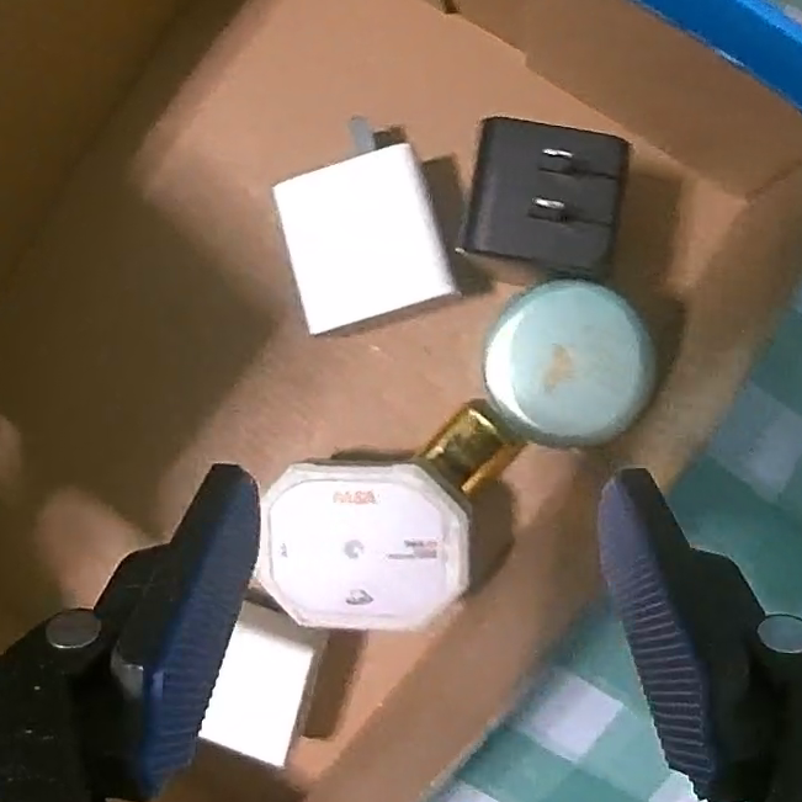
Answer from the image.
Quick one: depth of the black charger?

The black charger sits about 18.9 cm away.

is the black charger over 5.7 cm wide

No

